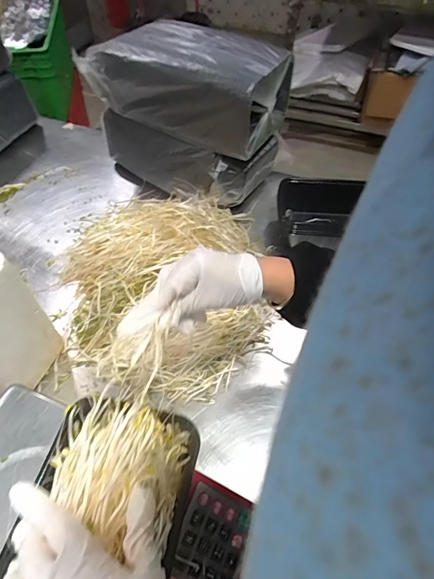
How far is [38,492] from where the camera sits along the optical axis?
10.84 inches

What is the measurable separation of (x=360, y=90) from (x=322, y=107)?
0.236 m

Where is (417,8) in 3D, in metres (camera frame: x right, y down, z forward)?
(0.972, -1.363, 1.772)

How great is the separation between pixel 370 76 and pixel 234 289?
93.18 inches

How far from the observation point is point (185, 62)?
1.862ft

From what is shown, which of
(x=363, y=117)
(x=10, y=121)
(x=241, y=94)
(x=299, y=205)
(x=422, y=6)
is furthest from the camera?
(x=363, y=117)

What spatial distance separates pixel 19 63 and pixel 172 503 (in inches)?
64.60

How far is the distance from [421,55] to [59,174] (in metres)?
1.971

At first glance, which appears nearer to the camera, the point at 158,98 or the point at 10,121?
the point at 158,98

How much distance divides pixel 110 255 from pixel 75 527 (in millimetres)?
415

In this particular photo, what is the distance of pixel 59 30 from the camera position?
58.12 inches

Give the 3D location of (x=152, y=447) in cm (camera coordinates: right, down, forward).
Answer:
(-5.1, 12.6, 29.1)

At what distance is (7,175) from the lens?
0.850m

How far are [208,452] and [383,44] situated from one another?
2.410 meters

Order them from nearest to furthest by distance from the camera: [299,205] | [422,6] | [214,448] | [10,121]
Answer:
[214,448] < [299,205] < [10,121] < [422,6]

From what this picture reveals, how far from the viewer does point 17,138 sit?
877mm

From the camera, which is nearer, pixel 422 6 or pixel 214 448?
pixel 214 448

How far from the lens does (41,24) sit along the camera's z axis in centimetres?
146.2

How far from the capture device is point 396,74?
195.6cm

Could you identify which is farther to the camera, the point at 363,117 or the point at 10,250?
the point at 363,117

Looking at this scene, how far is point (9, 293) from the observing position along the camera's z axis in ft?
1.339

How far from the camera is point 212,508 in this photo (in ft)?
1.237

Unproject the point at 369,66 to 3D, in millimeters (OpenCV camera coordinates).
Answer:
(890, -1295, 2126)
